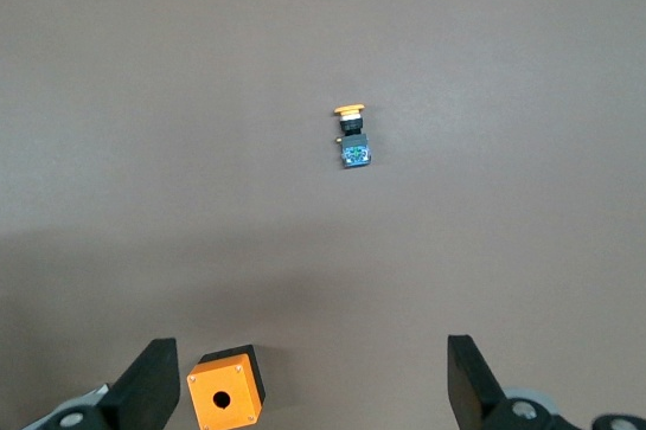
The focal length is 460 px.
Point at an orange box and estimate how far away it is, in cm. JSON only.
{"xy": [225, 384], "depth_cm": 56.2}
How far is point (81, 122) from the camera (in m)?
0.615
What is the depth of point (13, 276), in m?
0.626
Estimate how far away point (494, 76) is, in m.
0.597
